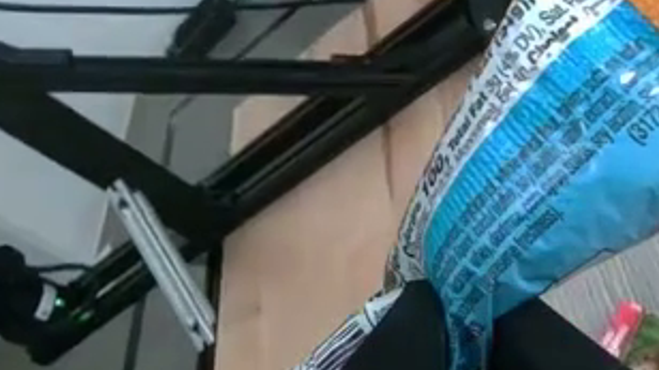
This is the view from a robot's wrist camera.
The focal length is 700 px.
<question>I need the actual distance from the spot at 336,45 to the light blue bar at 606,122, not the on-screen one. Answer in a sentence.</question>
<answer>The real-world distance between the spot at 336,45 and the light blue bar at 606,122 is approximately 63.0 cm.</answer>
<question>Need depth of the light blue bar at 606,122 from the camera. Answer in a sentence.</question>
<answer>From the viewpoint of this photo, the light blue bar at 606,122 is 7.4 cm away.</answer>
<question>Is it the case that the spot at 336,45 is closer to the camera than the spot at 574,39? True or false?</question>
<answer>False.</answer>
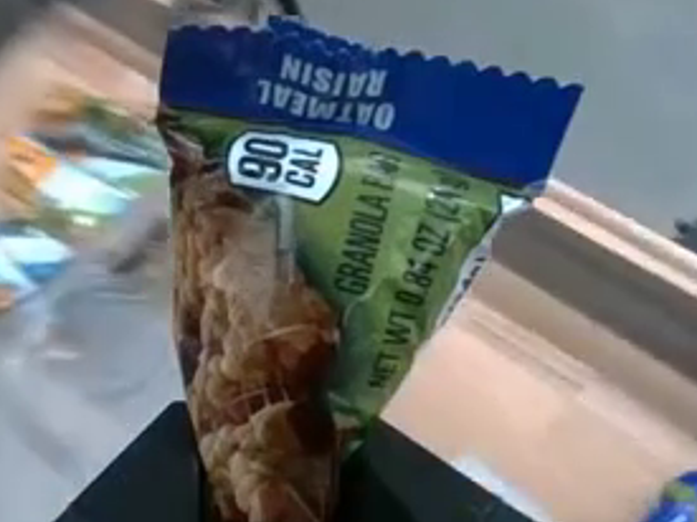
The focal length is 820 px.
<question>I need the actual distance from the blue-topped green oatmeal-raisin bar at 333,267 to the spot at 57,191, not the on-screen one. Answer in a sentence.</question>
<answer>The real-world distance between the blue-topped green oatmeal-raisin bar at 333,267 and the spot at 57,191 is approximately 30.8 cm.</answer>
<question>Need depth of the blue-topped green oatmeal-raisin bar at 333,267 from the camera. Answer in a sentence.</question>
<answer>From the viewpoint of this photo, the blue-topped green oatmeal-raisin bar at 333,267 is 8.5 cm away.</answer>
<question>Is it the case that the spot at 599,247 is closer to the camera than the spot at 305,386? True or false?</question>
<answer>False.</answer>
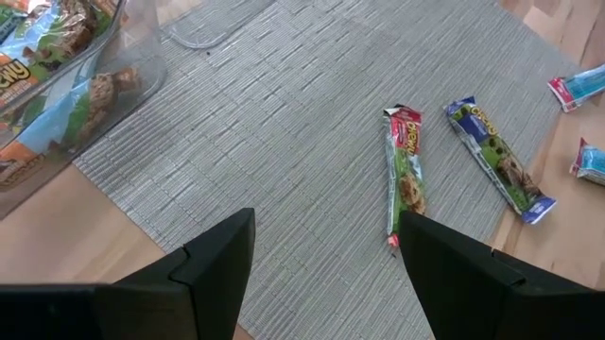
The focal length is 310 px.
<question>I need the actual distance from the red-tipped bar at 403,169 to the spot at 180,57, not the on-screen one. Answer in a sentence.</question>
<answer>The real-world distance between the red-tipped bar at 403,169 and the spot at 180,57 is approximately 24.4 cm.</answer>
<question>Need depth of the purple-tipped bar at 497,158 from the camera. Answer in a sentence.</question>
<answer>From the viewpoint of this photo, the purple-tipped bar at 497,158 is 31.7 cm away.</answer>
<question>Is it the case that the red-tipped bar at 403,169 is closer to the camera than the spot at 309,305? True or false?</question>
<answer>False.</answer>
